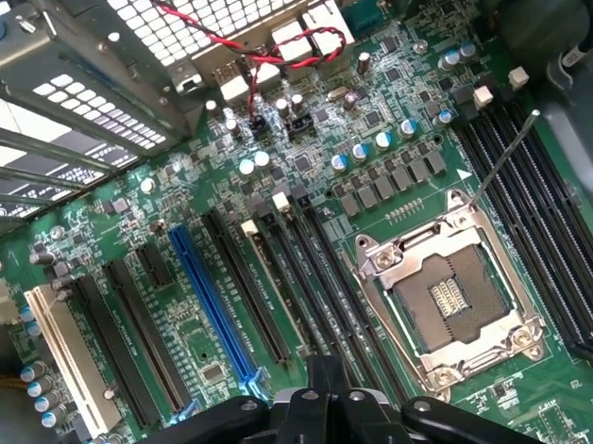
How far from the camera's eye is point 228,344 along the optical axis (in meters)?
0.195

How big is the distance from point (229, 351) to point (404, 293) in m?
0.099

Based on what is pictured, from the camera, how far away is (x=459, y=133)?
0.200 meters

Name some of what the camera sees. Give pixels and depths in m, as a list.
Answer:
- open CPU socket (449, 307): 0.201 m
- ram (279, 288): 0.204 m

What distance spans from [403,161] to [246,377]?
144 millimetres

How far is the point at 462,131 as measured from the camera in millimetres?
198

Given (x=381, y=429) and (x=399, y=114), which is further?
(x=399, y=114)

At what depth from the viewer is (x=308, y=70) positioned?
0.202 metres

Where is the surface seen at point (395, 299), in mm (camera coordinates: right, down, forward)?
(54, 42, 203)

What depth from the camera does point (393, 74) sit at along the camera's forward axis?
206 mm

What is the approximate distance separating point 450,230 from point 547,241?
0.050 metres

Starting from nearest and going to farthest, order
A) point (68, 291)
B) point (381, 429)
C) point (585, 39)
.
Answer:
1. point (381, 429)
2. point (585, 39)
3. point (68, 291)

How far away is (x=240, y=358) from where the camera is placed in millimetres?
194

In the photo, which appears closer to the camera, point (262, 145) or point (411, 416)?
point (411, 416)

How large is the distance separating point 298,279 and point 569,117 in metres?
0.166

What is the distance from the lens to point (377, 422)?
83 mm

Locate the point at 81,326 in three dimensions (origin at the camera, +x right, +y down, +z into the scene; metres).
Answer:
(-0.122, 0.060, 0.209)

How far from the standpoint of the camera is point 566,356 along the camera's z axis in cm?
19.8
